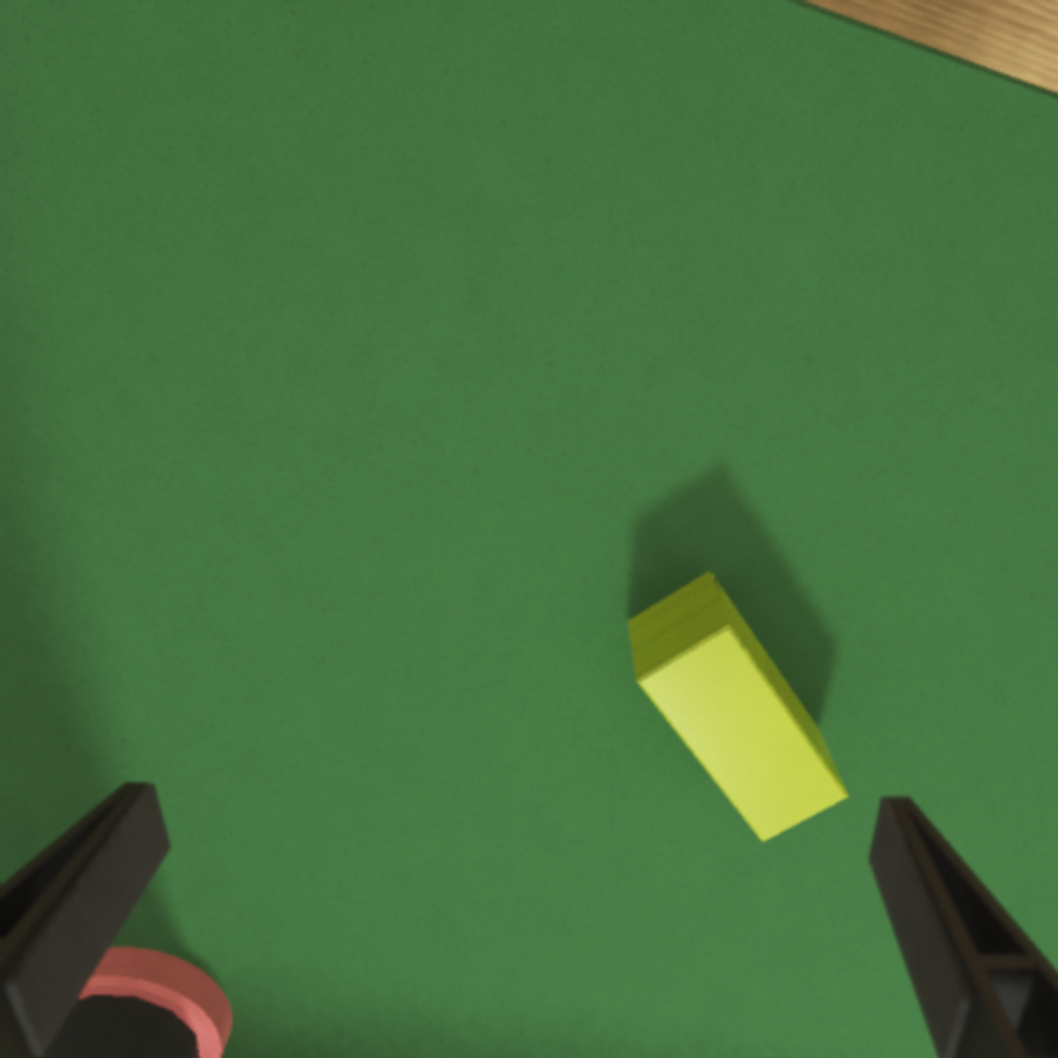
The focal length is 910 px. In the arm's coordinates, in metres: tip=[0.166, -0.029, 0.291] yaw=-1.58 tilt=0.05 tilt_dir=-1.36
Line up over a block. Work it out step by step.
Block: pixel (732, 708)
Where the gripper would land: (546, 388)
Error right in the image: about 0.068 m
Error up in the image: about -0.105 m
Image right, in the arm's axes = (cos(yaw), sin(yaw)) = (cos(-1.58), sin(-1.58)) = (-0.009, -1.000)
Image up, in the arm's axes = (-sin(yaw), cos(yaw)) = (1.000, -0.009)
Move = error right * image right + error up * image up = 0.068 * (-0.009, -1.000) + (-0.105) * (1.000, -0.009) = (-0.106, -0.067) m
New position = tip + move = (0.166, -0.029) + (-0.106, -0.067) = (0.060, -0.096) m
Distance to move = sqrt((-0.106)^2 + (-0.067)^2) = 0.125 m
Lined up to begin with (within 0.02 m)? 0.125 >= 0.02, so no
